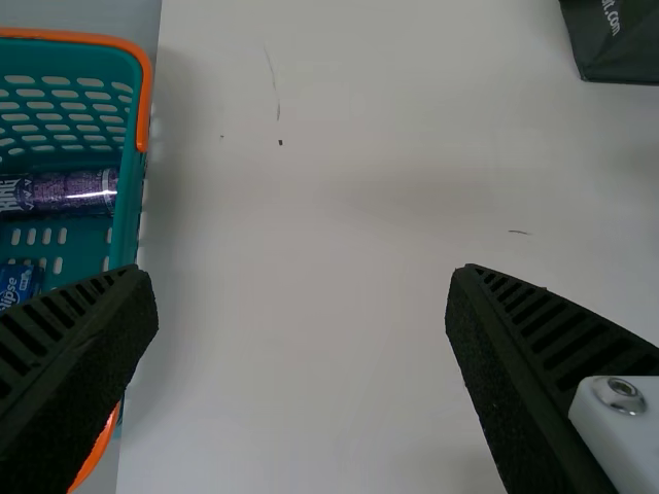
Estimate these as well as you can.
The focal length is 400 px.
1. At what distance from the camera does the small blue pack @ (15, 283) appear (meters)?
0.438m
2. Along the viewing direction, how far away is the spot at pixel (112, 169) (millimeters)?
459mm
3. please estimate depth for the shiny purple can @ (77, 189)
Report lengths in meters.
0.449m
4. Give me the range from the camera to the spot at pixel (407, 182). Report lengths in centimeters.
40.7cm
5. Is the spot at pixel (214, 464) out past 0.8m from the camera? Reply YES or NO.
NO
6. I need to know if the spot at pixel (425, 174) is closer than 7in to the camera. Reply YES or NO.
NO
